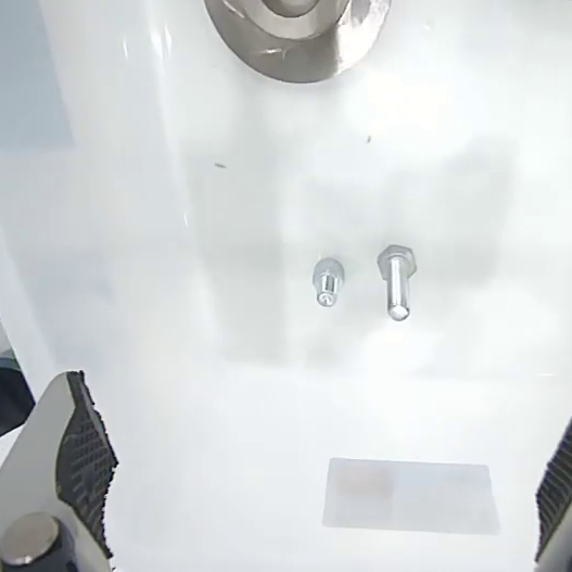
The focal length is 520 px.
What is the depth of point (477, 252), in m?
0.202
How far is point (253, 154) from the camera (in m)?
0.184
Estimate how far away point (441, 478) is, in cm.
19.5
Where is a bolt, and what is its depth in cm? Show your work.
Location: (397, 262)
Opposite edges: (396, 245), (396, 320)
Apparent span = 320 − 245 = 75 px
True span ≈ 2.9 cm
Depth = focal length × true span ÷ apparent span = 520 × 2.9 ÷ 75 = 20.1 cm
